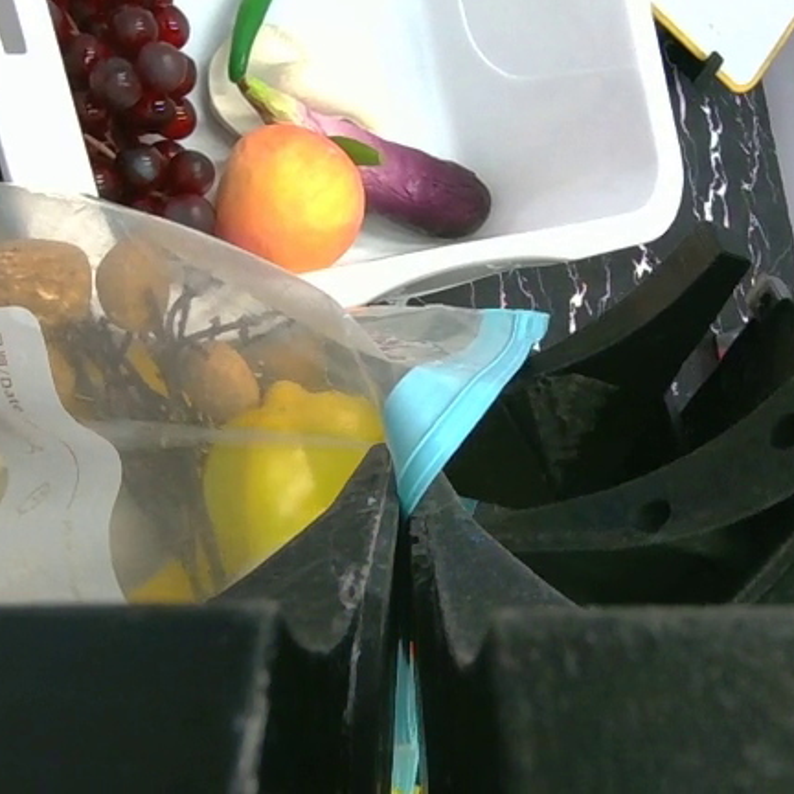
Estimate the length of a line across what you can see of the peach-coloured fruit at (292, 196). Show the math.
Physical size ≈ 6.5 cm
Opposite edges: (227, 166), (359, 227)
Apparent size = √((359 − 227)² + (227 − 166)²) = 145 px
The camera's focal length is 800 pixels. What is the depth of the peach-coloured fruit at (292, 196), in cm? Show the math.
Depth = focal length × physical size ÷ apparent size = 800 × 6.5 ÷ 145 = 35.9 cm
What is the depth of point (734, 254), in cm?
20.0
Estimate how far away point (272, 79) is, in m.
0.395
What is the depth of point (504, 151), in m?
0.468
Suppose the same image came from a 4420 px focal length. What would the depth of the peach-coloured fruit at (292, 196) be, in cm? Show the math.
Depth = focal length × physical size ÷ apparent size = 4420 × 6.5 ÷ 145 = 198.1 cm
